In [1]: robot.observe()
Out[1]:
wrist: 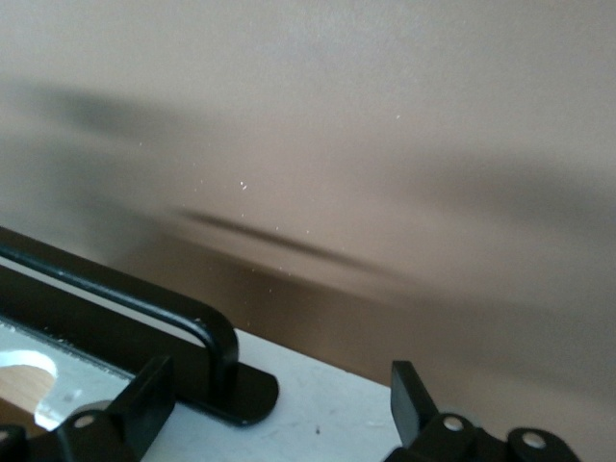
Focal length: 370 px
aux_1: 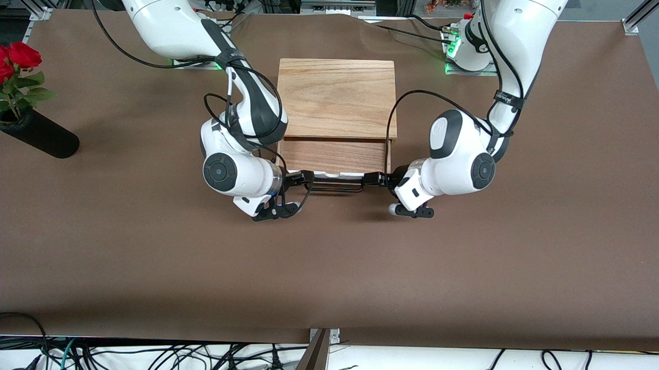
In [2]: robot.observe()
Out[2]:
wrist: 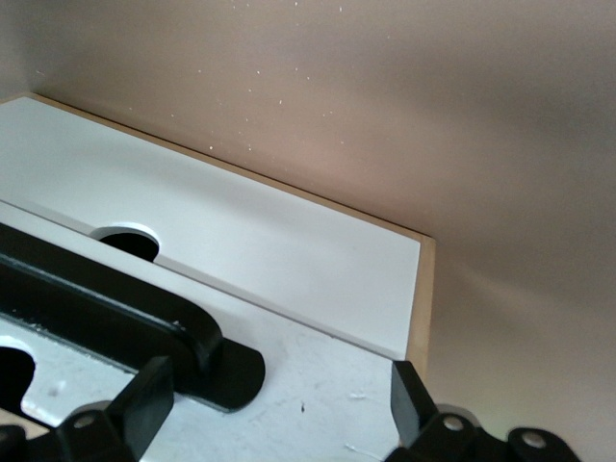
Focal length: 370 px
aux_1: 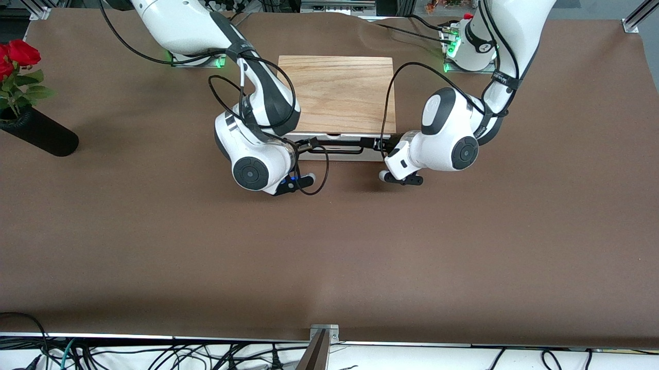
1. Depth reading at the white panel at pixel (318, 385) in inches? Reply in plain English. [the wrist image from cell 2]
Estimated at 6.7 in.
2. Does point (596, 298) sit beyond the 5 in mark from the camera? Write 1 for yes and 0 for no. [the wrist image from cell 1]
1
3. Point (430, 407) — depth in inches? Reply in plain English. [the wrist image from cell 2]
Roughly 4.5 in from the viewpoint.
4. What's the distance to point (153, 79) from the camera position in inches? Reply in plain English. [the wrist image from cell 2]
Point (153, 79) sits about 10.0 in away.
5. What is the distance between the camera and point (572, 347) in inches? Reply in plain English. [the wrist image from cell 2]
Around 11.2 in.
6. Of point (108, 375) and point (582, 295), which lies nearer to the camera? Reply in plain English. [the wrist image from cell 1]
Closer: point (108, 375)
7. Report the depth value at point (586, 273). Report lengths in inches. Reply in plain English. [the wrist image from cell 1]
Maybe 8.8 in.
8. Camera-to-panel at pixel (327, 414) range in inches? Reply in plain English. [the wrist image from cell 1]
6.4 in, roughly.
